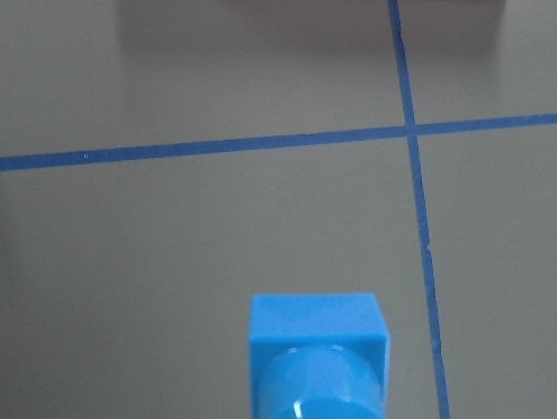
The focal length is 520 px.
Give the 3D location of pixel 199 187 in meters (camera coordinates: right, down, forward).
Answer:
(-0.062, -0.017, 0.409)

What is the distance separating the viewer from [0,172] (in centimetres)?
37.3

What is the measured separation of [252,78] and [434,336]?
0.887 feet

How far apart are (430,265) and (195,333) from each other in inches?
8.29

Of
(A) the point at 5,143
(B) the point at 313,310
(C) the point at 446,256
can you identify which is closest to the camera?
(B) the point at 313,310

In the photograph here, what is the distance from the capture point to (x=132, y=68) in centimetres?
39.8

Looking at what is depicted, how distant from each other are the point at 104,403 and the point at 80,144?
19.1 cm

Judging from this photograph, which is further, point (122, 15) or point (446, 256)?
point (446, 256)

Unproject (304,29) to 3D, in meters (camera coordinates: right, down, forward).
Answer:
(0.022, -0.151, 0.436)

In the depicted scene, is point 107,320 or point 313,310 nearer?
point 313,310

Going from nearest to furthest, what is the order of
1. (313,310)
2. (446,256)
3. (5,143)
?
(313,310) → (5,143) → (446,256)

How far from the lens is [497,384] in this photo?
47.4 cm

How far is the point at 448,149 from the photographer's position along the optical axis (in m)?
0.469

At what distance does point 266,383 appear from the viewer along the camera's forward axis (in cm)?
13.7

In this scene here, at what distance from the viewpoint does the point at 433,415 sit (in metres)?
0.456

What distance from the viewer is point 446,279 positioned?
18.28 inches

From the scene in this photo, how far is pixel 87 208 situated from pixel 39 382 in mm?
128

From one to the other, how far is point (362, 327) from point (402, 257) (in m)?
0.327

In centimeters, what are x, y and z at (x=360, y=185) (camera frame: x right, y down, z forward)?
(7.0, -2.1, 44.6)

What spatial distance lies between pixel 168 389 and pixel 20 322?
0.117m

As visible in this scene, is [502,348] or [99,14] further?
[502,348]

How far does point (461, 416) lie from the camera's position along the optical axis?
463 millimetres

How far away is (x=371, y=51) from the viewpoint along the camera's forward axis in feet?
1.483
